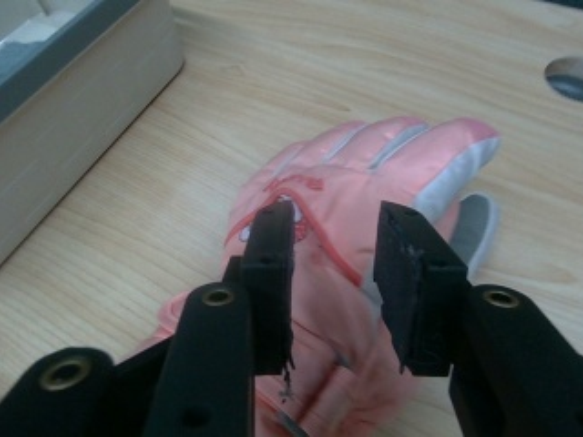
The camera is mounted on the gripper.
What's the distance to the surface at x=235, y=77 from the camera position? Use a full sentence. -> The range from the camera to the surface at x=235, y=77 is 0.315 meters.
Judging by depth only, is the surface at x=119, y=212 nearer to the viewer than the surface at x=274, y=304? Reply YES or NO. -> NO
what is distance of the surface at x=144, y=374 to the camera
Use a full sentence. -> The camera's distance to the surface at x=144, y=374 comes out to 0.066 meters.
